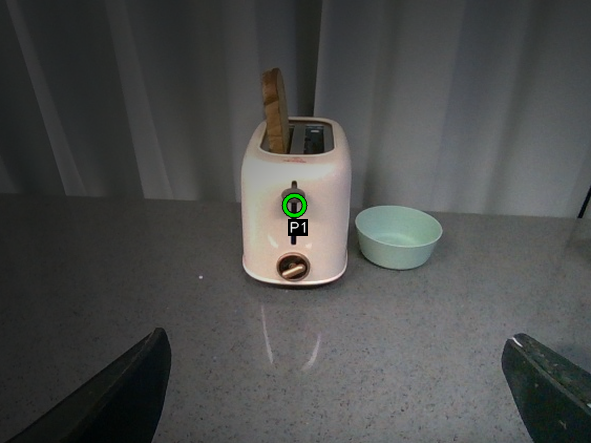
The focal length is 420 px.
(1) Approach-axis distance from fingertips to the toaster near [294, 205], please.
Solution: 34.4 cm
